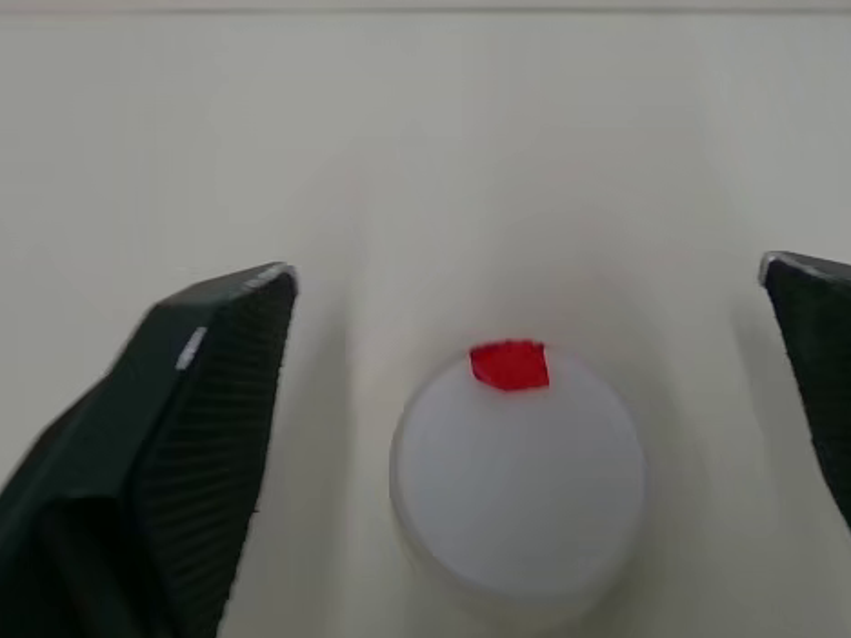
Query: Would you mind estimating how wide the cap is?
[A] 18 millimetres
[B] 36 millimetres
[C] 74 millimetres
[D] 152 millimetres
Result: B
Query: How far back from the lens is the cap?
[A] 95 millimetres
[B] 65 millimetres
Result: A
